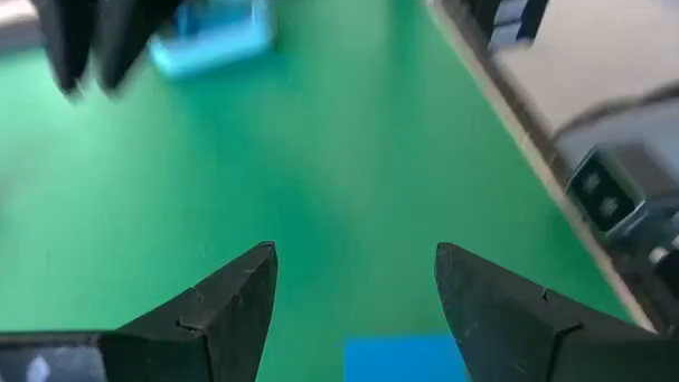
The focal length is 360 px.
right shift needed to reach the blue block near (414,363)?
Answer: yes
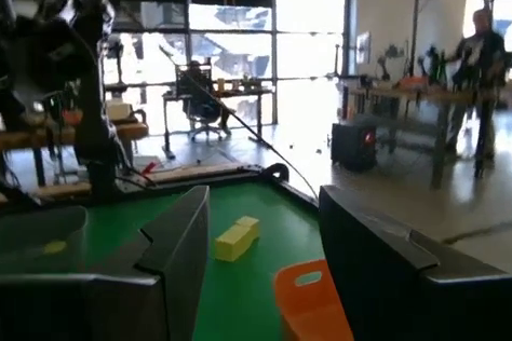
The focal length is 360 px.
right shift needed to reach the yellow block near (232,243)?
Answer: no
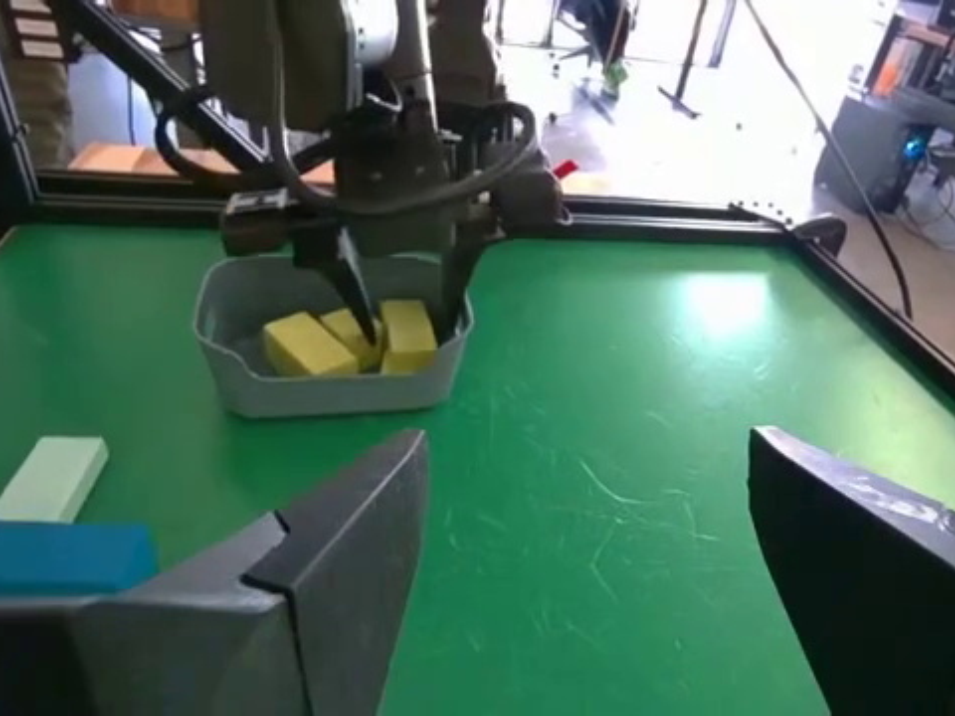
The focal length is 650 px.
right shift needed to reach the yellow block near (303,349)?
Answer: no
